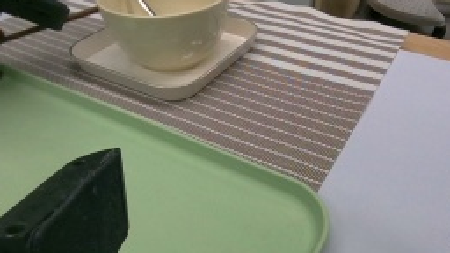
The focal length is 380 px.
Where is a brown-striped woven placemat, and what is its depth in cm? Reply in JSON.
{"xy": [278, 111], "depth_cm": 32.1}
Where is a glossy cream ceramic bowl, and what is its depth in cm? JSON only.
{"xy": [167, 41], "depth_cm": 32.2}
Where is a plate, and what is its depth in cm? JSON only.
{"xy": [97, 53], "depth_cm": 39.6}
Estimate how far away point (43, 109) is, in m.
0.319
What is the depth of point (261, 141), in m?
0.293
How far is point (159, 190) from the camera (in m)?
0.252
